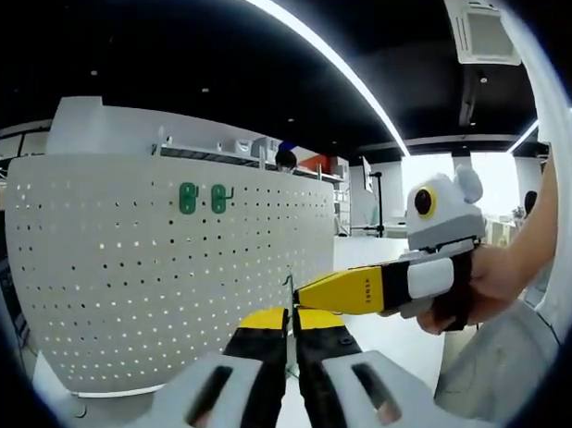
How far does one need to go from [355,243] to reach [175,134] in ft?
8.836

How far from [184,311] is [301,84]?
288.6 centimetres

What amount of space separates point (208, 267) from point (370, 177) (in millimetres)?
2301

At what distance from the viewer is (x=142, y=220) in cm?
20.3

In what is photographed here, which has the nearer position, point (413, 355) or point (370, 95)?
point (413, 355)

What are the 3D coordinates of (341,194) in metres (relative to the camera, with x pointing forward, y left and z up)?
(4.466, -1.292, 0.458)

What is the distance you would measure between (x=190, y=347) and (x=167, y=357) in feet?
0.149

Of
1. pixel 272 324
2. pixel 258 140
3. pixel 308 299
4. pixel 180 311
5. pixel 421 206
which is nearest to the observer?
pixel 272 324

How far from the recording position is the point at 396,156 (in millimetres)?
4600

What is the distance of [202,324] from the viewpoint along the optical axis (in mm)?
257

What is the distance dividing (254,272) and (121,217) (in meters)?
0.239

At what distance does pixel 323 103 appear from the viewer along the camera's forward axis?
2.799 m

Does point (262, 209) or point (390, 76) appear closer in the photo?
point (262, 209)

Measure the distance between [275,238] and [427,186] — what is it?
0.288 metres

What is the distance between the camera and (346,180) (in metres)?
4.670

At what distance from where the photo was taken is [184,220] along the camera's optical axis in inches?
9.82

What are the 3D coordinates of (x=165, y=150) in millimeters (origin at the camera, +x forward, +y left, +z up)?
(1862, 1392, 738)

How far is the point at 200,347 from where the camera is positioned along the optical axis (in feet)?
0.816

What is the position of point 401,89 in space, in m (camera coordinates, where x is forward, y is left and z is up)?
(2.195, -1.790, 1.955)

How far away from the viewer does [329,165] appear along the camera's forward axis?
4.627 m

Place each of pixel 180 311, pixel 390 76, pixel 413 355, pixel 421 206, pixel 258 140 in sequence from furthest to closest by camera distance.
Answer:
pixel 258 140 → pixel 390 76 → pixel 413 355 → pixel 180 311 → pixel 421 206

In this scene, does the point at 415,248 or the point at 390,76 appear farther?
the point at 390,76

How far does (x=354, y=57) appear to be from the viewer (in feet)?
5.696
